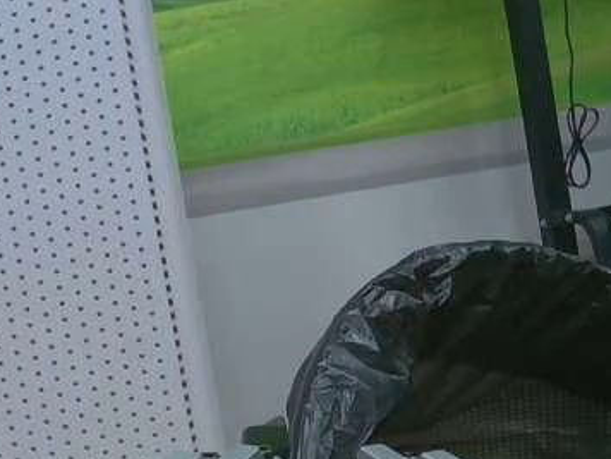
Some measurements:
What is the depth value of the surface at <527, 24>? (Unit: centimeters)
115.8
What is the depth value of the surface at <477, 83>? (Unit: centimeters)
129.0
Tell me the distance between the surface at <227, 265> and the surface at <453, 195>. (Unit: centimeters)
43.5
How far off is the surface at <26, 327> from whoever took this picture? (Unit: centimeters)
64.0
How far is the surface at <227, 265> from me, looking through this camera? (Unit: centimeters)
120.0
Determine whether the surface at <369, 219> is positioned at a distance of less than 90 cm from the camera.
no
